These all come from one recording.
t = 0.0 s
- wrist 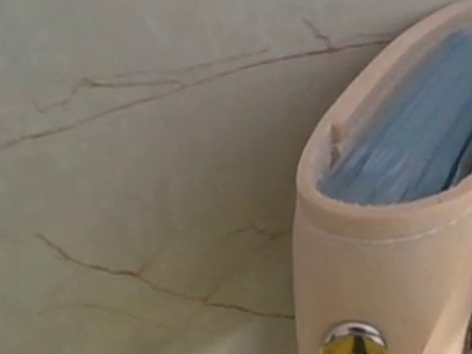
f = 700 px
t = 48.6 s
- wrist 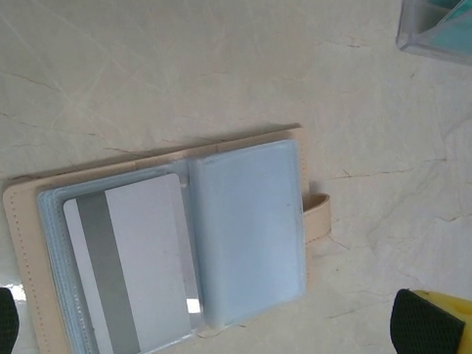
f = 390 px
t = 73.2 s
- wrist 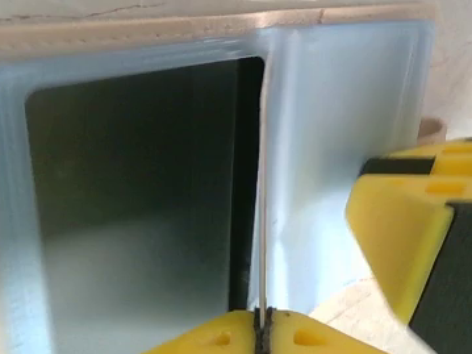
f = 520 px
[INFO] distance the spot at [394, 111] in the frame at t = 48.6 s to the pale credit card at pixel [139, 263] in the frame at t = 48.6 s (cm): 19.1
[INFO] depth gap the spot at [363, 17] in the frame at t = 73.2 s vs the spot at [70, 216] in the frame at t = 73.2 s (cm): 3.8
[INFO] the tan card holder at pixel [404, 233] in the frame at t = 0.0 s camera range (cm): 7.7
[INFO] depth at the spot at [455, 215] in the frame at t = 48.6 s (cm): 32.3
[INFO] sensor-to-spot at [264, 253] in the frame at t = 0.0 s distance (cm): 10.6
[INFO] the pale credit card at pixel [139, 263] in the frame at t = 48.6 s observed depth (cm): 18.2
